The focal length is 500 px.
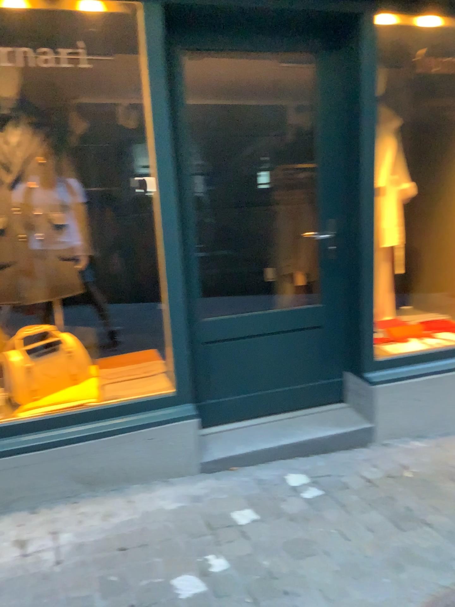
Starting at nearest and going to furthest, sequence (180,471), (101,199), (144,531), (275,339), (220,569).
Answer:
(220,569)
(144,531)
(101,199)
(180,471)
(275,339)

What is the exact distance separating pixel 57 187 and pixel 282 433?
1640 mm

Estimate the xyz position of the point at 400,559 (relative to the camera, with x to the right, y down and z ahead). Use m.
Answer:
(0.60, 0.91, 1.74)

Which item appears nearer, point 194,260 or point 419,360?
point 194,260

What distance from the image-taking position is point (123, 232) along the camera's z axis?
2.18 meters

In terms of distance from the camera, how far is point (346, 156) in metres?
2.54

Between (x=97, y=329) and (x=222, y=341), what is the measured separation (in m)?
0.69

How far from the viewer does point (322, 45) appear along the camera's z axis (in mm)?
2404

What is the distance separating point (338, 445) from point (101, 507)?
116 cm

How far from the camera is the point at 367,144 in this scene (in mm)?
2404

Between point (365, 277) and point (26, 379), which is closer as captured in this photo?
point (26, 379)

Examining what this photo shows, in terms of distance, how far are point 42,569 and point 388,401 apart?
5.67ft

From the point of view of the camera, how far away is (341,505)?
205cm

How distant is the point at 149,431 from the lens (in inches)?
87.9

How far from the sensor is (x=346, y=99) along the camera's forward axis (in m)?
2.48

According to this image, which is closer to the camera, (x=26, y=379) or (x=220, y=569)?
(x=220, y=569)

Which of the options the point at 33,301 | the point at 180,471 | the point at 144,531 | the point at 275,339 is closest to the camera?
the point at 144,531

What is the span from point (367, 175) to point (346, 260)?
45cm

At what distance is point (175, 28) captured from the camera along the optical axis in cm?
220

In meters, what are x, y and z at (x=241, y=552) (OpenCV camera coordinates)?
(0.05, 0.90, 1.77)

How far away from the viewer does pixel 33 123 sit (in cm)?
212

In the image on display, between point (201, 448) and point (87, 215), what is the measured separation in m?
1.20

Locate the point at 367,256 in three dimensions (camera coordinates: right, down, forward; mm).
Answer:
(709, -205, 2525)
